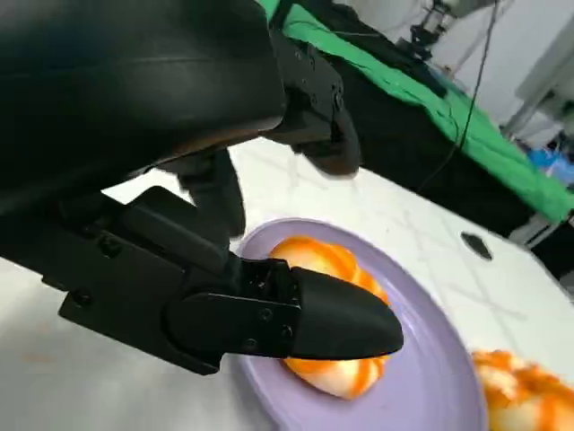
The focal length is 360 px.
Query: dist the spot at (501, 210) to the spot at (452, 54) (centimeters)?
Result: Roughly 120.5 centimeters.
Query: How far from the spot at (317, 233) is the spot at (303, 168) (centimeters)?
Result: Roughly 15.5 centimeters.
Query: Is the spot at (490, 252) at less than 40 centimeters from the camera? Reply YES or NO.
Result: NO.
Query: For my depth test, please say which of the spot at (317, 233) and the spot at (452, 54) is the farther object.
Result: The spot at (452, 54).
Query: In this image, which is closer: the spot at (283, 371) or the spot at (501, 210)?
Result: The spot at (283, 371).
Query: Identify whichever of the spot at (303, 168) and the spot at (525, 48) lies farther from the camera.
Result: The spot at (525, 48).
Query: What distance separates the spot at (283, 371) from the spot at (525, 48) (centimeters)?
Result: Roughly 212.0 centimeters.
